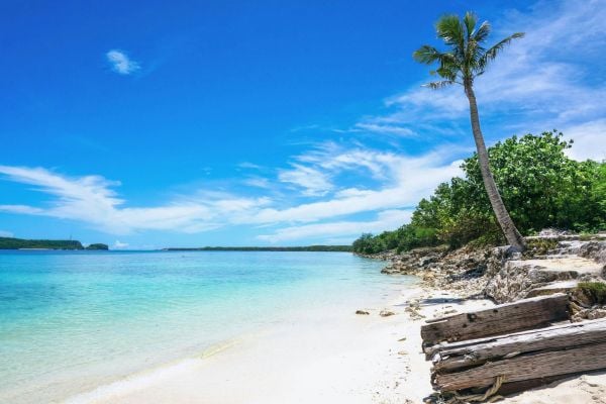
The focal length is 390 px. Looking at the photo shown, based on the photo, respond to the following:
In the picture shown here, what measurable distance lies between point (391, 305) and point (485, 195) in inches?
372

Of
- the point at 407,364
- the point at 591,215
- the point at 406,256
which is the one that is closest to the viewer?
the point at 407,364

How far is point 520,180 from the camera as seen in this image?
2092 cm

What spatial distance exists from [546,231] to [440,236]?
23.4 metres

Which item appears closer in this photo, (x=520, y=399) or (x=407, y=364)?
(x=520, y=399)

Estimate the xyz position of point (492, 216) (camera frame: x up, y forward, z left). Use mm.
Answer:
(-850, 22812, -10988)

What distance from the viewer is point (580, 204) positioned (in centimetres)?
2172

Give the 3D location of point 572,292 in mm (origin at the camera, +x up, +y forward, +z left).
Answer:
(-1538, 6691, -4581)

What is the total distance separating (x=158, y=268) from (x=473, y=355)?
212ft

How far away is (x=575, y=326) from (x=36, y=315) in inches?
758

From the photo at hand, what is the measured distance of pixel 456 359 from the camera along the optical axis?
491cm

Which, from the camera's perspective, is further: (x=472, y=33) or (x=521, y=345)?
(x=472, y=33)

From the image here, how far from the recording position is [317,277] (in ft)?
124

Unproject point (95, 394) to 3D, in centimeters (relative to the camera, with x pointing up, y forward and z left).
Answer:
(-375, 767, 405)

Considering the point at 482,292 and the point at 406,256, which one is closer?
the point at 482,292

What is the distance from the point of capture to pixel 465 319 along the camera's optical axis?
591 centimetres

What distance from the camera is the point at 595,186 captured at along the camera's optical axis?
2202cm

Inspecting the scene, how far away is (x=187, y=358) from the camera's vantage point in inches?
394

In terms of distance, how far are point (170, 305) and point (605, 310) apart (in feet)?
58.2

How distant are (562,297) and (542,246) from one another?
8.96m

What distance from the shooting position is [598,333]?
15.6ft

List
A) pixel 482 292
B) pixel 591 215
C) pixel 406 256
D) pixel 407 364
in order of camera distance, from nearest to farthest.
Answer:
pixel 407 364, pixel 482 292, pixel 591 215, pixel 406 256

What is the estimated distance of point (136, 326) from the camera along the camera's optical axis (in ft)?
46.2
